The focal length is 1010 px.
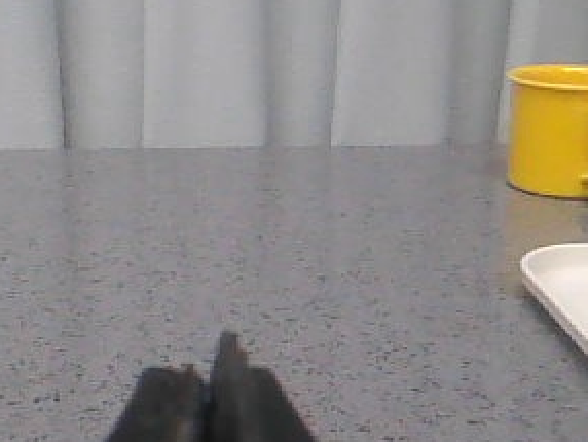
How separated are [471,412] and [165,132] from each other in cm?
41.6

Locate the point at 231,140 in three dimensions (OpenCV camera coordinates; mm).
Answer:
(-46, -58, 730)

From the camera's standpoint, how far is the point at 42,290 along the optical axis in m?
0.459

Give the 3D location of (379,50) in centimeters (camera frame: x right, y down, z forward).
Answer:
(6.0, -12.1, 72.0)

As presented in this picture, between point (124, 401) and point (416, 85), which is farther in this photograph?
point (416, 85)

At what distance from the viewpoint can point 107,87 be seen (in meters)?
0.718

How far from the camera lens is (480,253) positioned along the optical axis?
0.514 metres

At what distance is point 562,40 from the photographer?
73.2cm

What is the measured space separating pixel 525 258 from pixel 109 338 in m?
0.192

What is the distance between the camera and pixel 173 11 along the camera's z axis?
695 mm

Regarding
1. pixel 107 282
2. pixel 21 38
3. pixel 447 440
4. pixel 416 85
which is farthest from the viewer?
pixel 416 85

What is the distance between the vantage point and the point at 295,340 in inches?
16.13

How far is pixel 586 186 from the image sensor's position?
1.990ft

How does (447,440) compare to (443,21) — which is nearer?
(447,440)

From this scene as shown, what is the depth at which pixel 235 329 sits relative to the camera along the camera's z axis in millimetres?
420

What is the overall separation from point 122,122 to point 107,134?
0.047ft

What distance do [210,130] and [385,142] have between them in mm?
128

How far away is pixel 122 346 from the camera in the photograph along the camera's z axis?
0.403m

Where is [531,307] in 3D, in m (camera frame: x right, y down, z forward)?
(0.103, 0.037, 0.450)

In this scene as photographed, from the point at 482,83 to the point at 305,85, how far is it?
0.129m

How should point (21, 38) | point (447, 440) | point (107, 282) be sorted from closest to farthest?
point (447, 440) → point (107, 282) → point (21, 38)

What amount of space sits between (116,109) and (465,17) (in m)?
0.259
